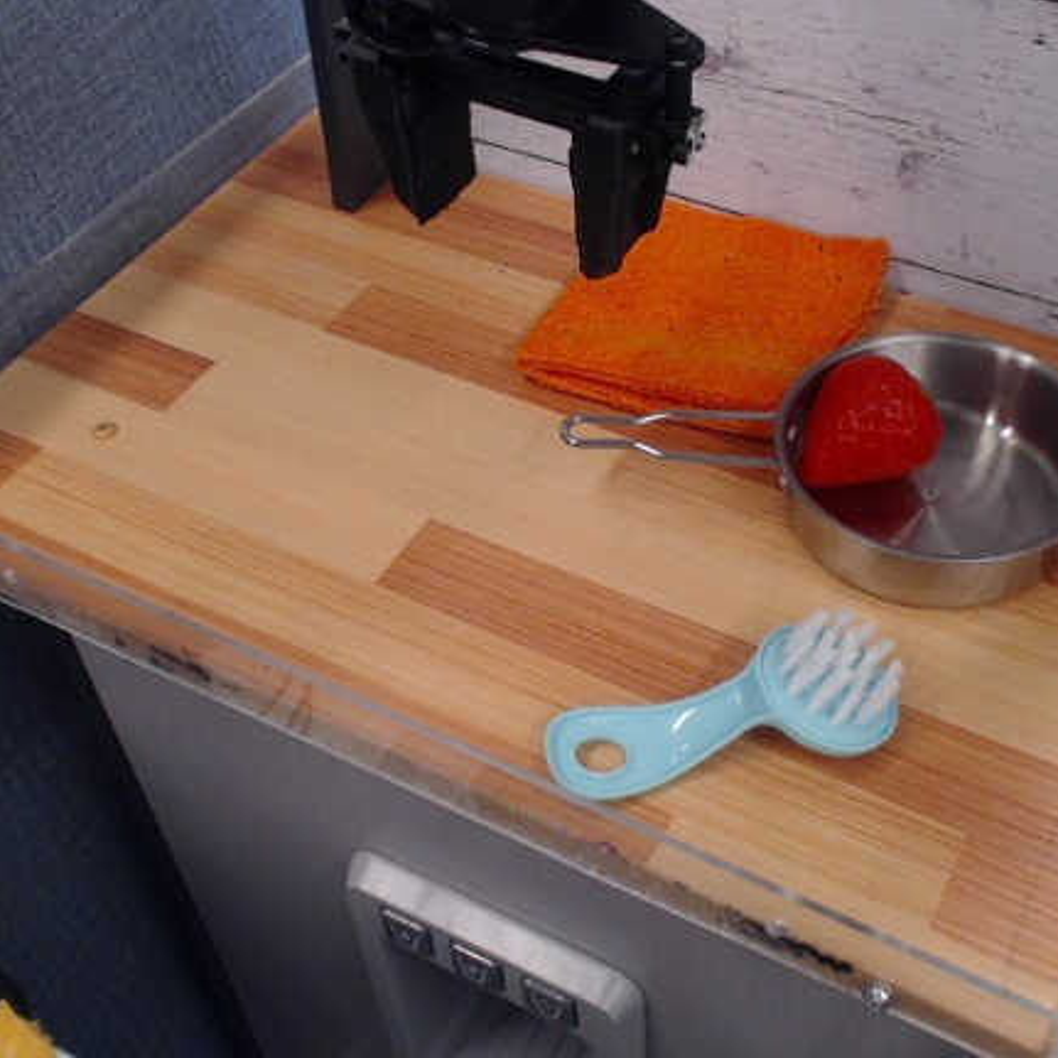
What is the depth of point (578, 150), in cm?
35.1
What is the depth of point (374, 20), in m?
0.37
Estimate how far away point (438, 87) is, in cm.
37.4
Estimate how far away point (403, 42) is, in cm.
37.1
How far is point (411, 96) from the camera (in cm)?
37.5
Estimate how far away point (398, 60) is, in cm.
36.8
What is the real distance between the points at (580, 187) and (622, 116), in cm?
2.3
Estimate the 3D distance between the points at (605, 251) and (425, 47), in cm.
6.7
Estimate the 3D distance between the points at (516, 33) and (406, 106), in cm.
4.7
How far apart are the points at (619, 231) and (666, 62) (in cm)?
4.8
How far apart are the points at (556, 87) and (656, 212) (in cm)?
4.5
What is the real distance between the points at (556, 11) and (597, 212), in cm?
4.8
